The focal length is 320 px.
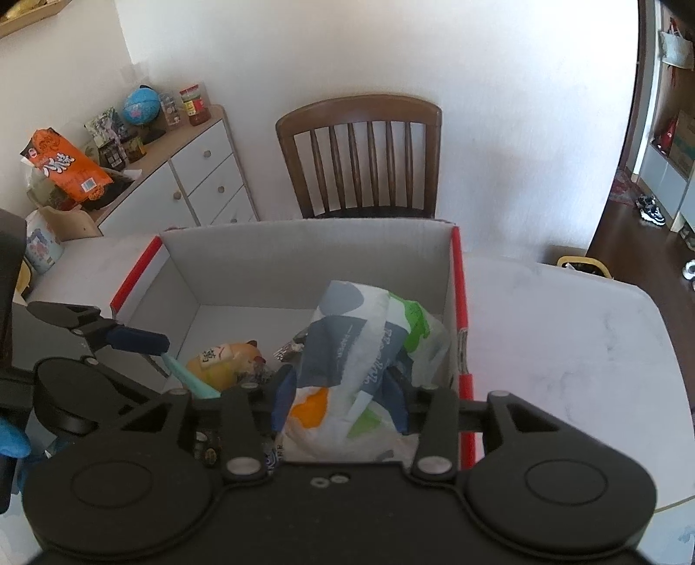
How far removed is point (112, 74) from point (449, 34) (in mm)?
1074

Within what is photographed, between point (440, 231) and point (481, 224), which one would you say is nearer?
point (440, 231)

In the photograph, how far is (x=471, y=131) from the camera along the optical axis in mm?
773

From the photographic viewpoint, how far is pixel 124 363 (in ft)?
0.77

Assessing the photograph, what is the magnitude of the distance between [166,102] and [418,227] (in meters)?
1.09

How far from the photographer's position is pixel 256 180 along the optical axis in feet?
3.59

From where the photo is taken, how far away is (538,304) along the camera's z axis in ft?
0.95

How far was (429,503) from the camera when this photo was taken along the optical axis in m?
0.05

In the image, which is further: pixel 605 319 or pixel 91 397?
pixel 605 319

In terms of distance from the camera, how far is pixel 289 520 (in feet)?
0.14

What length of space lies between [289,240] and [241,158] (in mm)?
938

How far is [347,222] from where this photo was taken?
23.8 centimetres

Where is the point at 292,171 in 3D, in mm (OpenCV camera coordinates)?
(-138, -359, 873)

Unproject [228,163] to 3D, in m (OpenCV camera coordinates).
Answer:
(-0.375, -0.449, 0.972)

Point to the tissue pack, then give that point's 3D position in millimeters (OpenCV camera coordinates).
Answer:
(361,348), at (11, 28, 175)

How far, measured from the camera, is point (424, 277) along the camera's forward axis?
0.26 m

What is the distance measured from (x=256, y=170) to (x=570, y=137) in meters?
1.04

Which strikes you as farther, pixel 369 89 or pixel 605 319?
pixel 369 89
